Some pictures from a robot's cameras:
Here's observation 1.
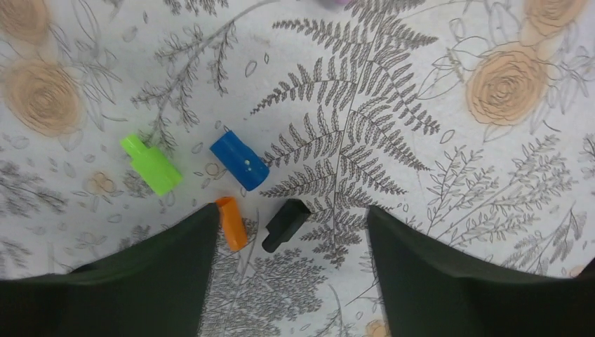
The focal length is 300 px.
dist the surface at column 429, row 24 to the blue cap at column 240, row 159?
Somewhere around 11.2 centimeters.
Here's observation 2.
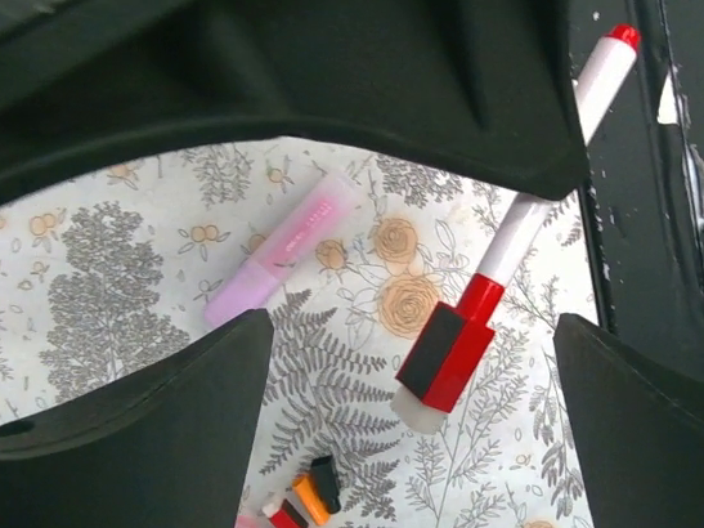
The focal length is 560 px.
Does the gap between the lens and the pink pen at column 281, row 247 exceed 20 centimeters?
Yes
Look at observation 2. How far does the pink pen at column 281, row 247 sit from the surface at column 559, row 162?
It comes to 23.9 centimeters.
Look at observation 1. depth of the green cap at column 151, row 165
15.7 centimeters from the camera.
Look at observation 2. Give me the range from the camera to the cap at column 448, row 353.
That's 12.9 centimeters.
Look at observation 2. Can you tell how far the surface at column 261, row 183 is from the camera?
34.0 centimeters.
